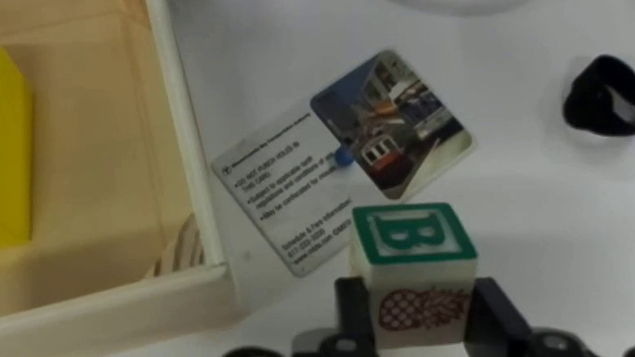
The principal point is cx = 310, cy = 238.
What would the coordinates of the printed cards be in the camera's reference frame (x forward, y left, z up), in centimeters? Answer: [22.6, -3.0, 4.4]
